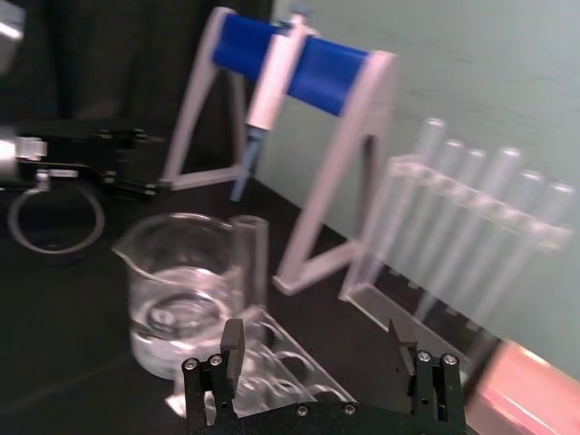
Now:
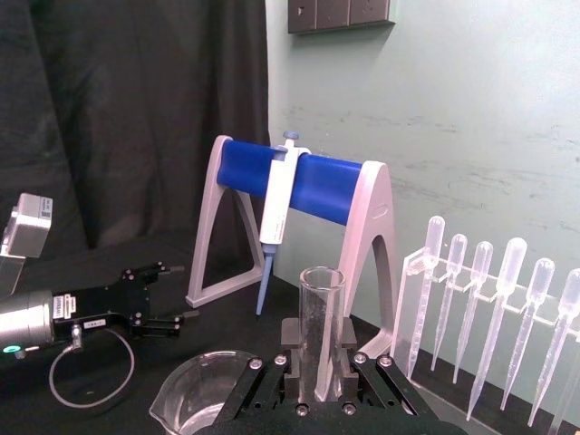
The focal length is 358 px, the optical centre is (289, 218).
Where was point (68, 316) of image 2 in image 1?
[34, 159]
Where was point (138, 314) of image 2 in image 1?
[110, 172]
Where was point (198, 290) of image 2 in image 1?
[176, 174]
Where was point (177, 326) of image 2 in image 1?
[152, 192]
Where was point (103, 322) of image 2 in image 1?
[73, 173]
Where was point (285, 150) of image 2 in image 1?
[290, 25]
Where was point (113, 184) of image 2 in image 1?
[95, 51]
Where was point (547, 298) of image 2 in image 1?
[522, 209]
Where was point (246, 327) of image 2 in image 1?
[219, 217]
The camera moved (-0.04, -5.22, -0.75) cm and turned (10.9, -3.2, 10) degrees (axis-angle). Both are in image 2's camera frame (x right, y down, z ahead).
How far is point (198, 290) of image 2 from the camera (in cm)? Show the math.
Same point in image 1: (176, 174)
Lens distortion: small
Corrected for the turn = (176, 174) rotated by (-10.9, 3.2, -10) degrees = (198, 260)
Disparity in y = 260 − 290 = -30 px
Pixels from centre = 260 − 218 = 42 px
Depth = (focal length × move down − pixels from centre × move ahead) / disparity = (358 × (-5.22) − 42 × (-0.75)) / (-30) = (-1868.76 − (-31.5)) / (-30) = -1837.26 / (-30) = 61.2 cm
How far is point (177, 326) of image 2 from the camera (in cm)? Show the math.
Same point in image 1: (152, 192)
Lens distortion: small
Corrected for the turn = (152, 192) rotated by (-10.9, 3.2, -10) degrees = (177, 282)
Disparity in y = 282 − 326 = -44 px
Pixels from centre = 282 − 218 = 64 px
Depth = (focal length × move down − pixels from centre × move ahead) / disparity = (358 × (-5.22) − 64 × (-0.75)) / (-44) = (-1868.76 − (-48)) / (-44) = -1820.76 / (-44) = 41.4 cm
